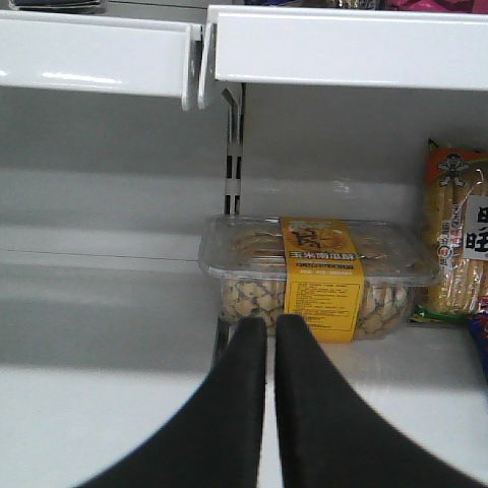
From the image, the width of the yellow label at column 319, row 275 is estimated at 2.8 inches.
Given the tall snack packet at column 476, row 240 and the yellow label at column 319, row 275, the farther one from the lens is the tall snack packet.
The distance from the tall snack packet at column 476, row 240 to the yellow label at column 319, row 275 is 7.9 inches.
